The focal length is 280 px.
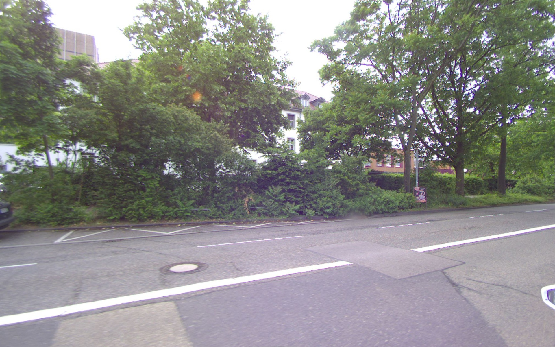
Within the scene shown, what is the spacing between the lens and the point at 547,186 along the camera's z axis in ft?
89.2

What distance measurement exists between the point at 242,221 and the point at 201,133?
12.4ft

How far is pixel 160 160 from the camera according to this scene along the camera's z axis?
11.9 metres

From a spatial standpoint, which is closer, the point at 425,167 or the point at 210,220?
the point at 210,220

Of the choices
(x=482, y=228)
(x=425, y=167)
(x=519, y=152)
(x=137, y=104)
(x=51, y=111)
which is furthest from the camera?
(x=519, y=152)

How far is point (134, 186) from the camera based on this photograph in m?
10.8

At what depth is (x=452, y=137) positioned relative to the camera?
20110 millimetres

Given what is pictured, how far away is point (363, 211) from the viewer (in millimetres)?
13869

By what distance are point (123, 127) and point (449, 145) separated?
20796 millimetres

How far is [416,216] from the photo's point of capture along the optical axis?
12.5 m

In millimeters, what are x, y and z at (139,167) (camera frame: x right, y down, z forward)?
(-5369, -288, 10933)

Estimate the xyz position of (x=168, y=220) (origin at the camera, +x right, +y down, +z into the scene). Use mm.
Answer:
(-4316, 1663, 11018)

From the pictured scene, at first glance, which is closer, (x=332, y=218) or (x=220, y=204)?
(x=220, y=204)

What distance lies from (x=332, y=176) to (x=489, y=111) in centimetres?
1455

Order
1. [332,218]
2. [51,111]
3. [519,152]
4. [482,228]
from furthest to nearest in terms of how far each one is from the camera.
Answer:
1. [519,152]
2. [332,218]
3. [51,111]
4. [482,228]

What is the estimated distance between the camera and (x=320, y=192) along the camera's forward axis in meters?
13.5

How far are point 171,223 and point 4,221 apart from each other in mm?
4587

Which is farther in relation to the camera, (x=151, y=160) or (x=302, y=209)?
(x=302, y=209)

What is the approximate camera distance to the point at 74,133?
11316mm

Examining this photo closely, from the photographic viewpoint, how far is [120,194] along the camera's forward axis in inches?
416

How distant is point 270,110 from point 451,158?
13718 millimetres

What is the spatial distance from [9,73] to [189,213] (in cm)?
678

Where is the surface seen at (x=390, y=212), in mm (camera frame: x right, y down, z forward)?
(5675, 1819, 14535)
